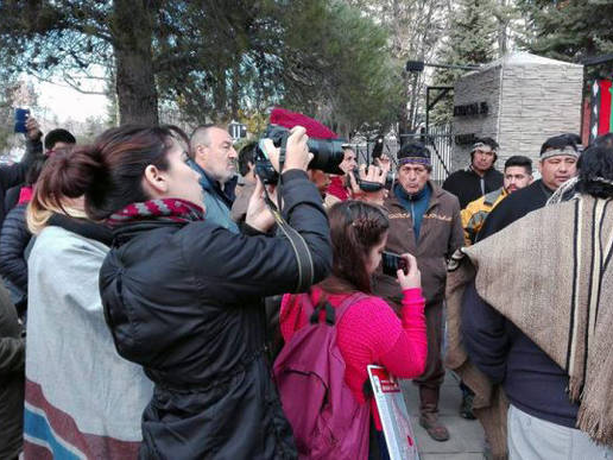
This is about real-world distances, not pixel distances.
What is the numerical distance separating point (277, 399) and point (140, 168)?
2.27 feet

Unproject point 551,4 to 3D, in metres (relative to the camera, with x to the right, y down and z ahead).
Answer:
(5.94, -5.47, 12.82)

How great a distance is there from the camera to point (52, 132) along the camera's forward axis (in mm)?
4612

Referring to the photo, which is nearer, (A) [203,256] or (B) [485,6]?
(A) [203,256]

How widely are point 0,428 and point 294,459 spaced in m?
1.27

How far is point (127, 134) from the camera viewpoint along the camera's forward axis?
1422 millimetres

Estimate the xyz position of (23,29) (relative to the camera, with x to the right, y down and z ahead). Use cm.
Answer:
(-251, -179, 502)

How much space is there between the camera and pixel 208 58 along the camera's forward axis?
5150mm

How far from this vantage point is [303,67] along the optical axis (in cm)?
603

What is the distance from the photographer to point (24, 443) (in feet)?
6.43

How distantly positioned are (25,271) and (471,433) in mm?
2831

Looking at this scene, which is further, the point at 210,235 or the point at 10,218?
the point at 10,218

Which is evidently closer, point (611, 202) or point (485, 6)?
point (611, 202)

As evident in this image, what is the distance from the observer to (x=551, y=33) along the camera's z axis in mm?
12763

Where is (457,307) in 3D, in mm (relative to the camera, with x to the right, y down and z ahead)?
(543, 277, 1918)

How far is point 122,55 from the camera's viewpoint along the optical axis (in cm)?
503

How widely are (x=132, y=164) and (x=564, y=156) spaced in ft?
8.37

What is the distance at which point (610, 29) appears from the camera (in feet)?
38.9

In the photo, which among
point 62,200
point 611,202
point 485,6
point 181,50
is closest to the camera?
point 611,202

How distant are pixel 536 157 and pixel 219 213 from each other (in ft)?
18.6

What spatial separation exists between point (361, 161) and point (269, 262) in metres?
13.3

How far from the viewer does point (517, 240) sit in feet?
5.18

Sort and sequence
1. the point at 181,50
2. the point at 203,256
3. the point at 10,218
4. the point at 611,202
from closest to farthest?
the point at 203,256, the point at 611,202, the point at 10,218, the point at 181,50
